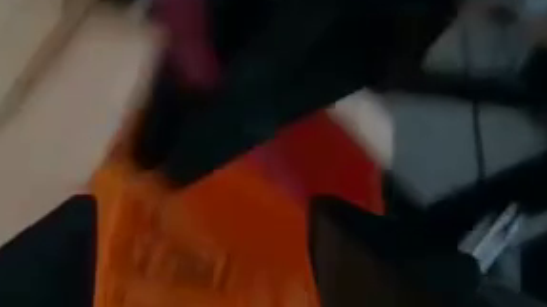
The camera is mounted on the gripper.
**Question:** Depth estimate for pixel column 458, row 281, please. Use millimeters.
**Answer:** 78

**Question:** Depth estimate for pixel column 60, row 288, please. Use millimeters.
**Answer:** 74

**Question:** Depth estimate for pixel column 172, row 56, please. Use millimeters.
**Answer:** 148

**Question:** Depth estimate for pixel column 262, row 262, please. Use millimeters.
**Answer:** 407

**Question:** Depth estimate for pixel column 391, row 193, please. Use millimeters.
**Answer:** 603

